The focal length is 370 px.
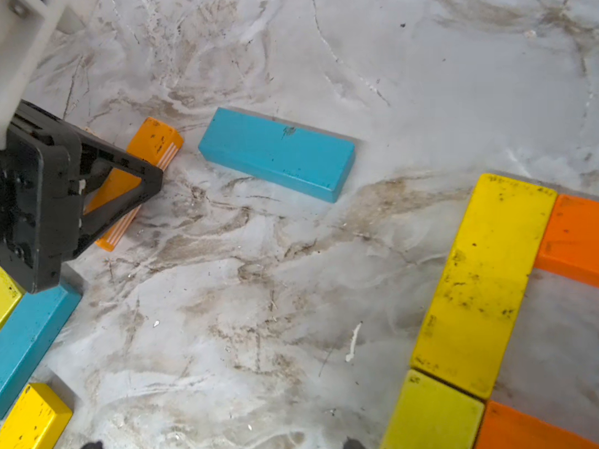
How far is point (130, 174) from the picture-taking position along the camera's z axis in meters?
0.222

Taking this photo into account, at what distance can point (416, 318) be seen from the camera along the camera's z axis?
7.41 inches

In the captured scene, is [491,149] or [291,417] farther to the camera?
[491,149]

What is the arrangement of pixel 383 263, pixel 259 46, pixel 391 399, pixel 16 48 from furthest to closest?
pixel 259 46 > pixel 383 263 > pixel 391 399 > pixel 16 48

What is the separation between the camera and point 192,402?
18.6 centimetres

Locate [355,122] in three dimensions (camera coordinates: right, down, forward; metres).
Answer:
(0.030, -0.055, 0.233)

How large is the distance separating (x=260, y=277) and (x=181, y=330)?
54 millimetres

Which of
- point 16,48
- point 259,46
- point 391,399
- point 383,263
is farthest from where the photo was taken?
point 259,46

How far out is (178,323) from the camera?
0.664ft

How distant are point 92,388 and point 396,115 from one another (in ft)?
0.754

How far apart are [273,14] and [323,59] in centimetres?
5.6

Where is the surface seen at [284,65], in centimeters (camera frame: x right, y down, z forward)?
(-1.2, -9.8, 25.7)

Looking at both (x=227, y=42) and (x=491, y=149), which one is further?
(x=227, y=42)

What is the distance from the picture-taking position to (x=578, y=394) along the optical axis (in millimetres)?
170

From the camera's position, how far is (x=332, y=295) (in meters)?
0.198

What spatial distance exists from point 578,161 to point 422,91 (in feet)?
0.256

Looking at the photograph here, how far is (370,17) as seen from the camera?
25.8cm

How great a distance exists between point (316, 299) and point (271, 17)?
192 millimetres

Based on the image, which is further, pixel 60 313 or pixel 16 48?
pixel 60 313

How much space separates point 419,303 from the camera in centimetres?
19.1

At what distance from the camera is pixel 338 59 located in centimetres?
25.1

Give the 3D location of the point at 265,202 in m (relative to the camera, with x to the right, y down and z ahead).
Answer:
(-0.021, -0.012, 0.222)

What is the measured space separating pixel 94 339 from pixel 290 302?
4.86 inches
